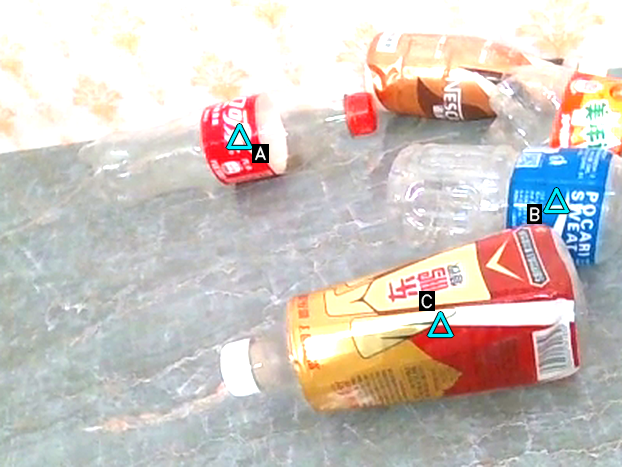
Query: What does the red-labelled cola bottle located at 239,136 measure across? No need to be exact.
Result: 6 centimetres
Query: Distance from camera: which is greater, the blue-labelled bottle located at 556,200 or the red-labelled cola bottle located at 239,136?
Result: The red-labelled cola bottle
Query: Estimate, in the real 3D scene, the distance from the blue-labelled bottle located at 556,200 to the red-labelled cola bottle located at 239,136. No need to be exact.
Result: 24 centimetres
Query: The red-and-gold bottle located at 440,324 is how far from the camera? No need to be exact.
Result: 28 centimetres
